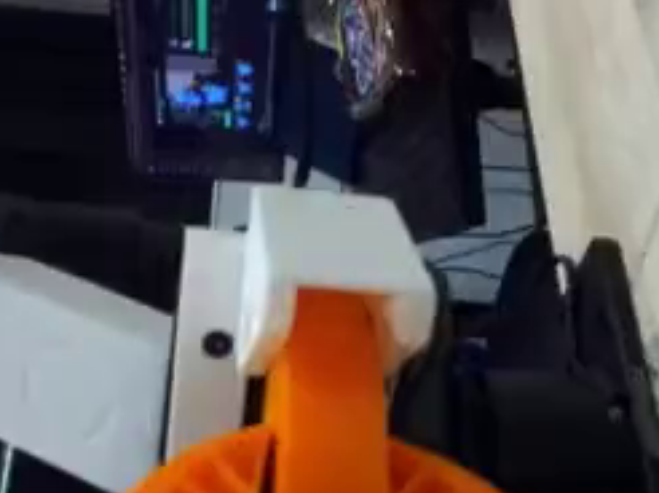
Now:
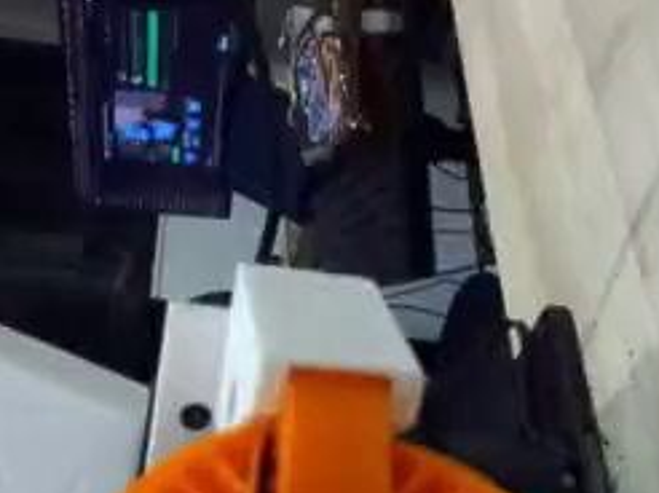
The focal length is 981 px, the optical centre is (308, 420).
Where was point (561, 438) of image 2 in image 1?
[608, 371]
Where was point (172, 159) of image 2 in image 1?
[224, 124]
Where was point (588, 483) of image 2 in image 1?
[635, 416]
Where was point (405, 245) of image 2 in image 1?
[456, 199]
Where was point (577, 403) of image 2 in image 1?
[624, 335]
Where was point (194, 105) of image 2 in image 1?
[244, 68]
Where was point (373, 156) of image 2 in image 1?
[421, 105]
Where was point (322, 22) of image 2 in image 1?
out of view
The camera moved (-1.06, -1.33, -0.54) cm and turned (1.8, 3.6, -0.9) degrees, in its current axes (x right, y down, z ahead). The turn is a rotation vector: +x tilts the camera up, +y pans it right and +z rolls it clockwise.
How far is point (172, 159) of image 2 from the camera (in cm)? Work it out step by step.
Same point in image 1: (224, 124)
Lens distortion: small
Corrected for the turn = (224, 124) rotated by (-1.8, -3.6, 0.9) degrees = (167, 154)
Disparity in x = 167 - 172 = -5 px, too small to triangulate
Depth ≈ 248.0 cm
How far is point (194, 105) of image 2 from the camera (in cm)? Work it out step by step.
Same point in image 1: (244, 68)
Lens distortion: small
Corrected for the turn = (244, 68) rotated by (-1.8, -3.6, 0.9) degrees = (188, 99)
Disparity in x = 188 - 194 = -6 px, too small to triangulate
Depth ≈ 237.0 cm
